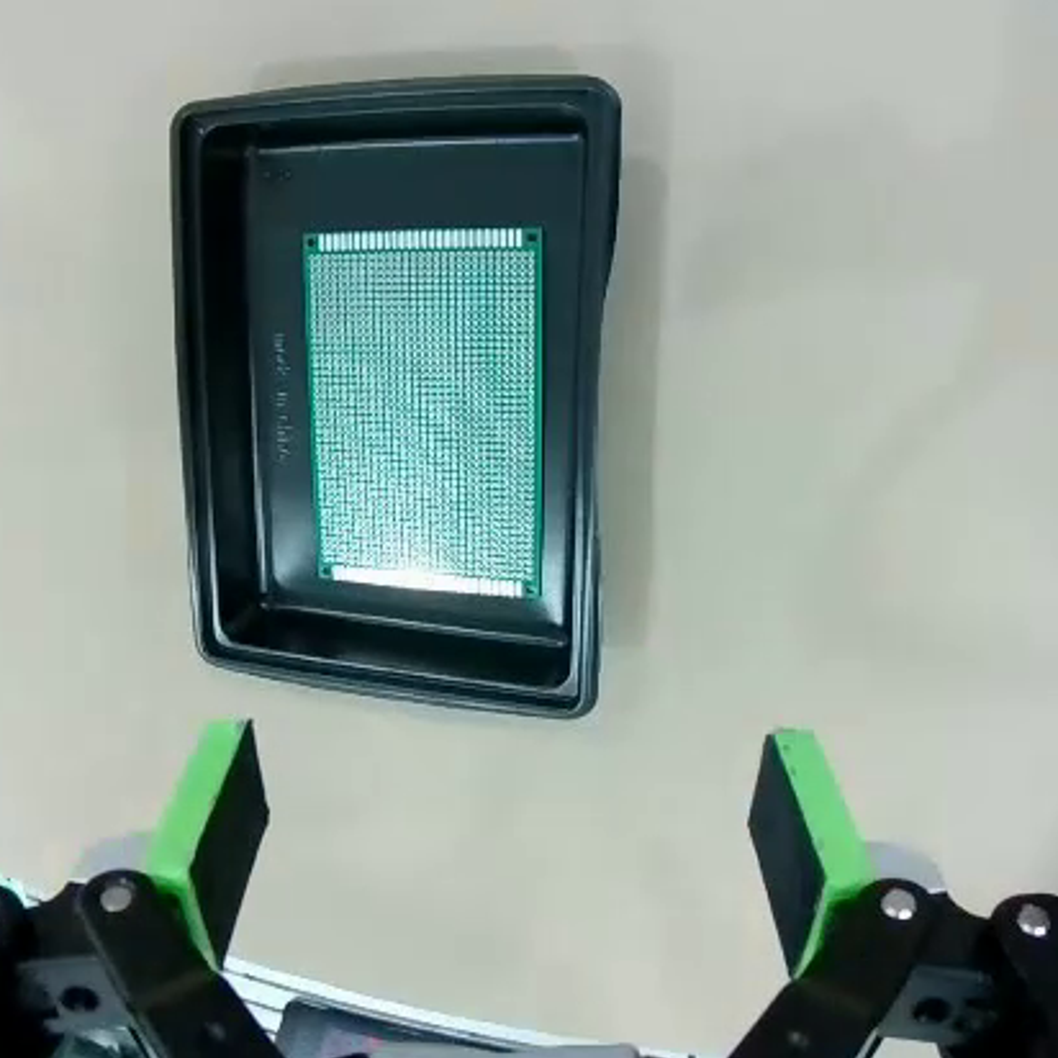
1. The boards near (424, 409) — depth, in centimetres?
about 29.5 cm
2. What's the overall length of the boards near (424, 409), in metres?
about 0.119 m
